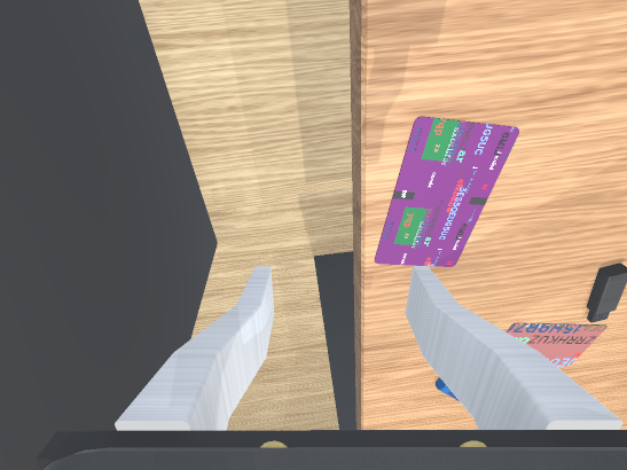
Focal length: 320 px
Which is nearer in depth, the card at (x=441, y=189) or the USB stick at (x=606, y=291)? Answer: the card
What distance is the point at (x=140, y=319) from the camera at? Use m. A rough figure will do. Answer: roughly 0.58 metres
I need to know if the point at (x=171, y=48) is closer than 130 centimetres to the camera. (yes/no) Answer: yes
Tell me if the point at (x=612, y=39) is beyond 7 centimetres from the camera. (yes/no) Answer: yes
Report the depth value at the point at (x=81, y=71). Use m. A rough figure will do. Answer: roughly 0.52 metres
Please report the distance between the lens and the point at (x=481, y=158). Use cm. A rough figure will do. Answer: roughly 16 centimetres
